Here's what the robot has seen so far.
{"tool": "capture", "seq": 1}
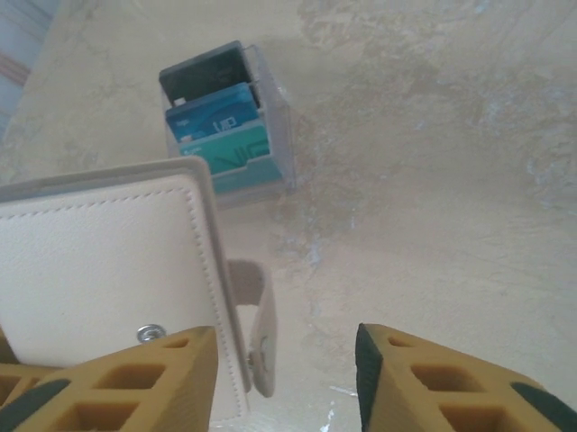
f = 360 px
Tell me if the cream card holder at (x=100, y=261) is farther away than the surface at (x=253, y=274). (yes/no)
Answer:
No.
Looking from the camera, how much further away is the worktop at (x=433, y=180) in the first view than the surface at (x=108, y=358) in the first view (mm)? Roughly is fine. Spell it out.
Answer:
Two hundred nine millimetres.
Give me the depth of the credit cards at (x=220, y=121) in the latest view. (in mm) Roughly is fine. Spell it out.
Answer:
Three hundred sixteen millimetres.
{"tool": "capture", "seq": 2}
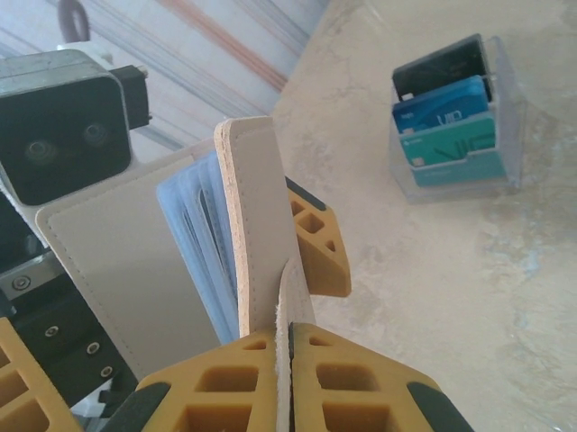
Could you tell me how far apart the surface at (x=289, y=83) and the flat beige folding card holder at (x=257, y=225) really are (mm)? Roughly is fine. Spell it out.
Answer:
Six hundred fifty-six millimetres.
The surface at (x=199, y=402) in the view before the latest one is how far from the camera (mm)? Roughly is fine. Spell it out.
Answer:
Eighty-three millimetres.
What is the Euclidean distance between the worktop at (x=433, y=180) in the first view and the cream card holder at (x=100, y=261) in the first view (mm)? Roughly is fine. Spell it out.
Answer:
Two hundred fifty-one millimetres.
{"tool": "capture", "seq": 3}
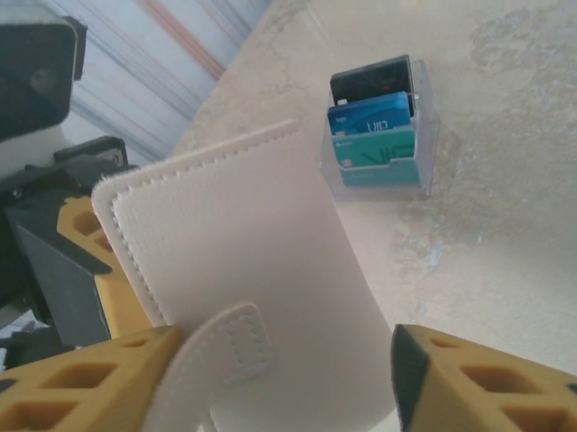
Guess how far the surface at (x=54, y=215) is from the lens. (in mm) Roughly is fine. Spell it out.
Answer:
One hundred twenty-seven millimetres.
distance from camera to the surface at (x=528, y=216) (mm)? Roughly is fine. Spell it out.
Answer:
Two hundred eighty-seven millimetres.
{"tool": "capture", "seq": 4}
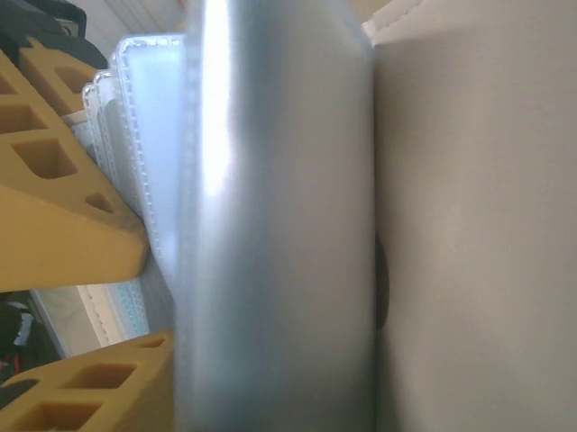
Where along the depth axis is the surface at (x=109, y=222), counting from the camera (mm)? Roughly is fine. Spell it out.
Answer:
Eighty-one millimetres.
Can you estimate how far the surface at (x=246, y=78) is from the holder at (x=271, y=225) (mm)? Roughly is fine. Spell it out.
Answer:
Twenty-three millimetres.
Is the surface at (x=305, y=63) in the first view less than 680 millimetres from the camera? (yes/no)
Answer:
Yes.
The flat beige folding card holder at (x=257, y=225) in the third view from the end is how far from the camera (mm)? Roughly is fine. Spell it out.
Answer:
Ninety-five millimetres.
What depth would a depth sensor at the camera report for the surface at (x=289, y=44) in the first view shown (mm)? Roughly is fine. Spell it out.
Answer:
Three hundred seventy-two millimetres.
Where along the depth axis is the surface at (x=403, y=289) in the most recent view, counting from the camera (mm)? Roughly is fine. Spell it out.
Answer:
Sixty-eight millimetres.
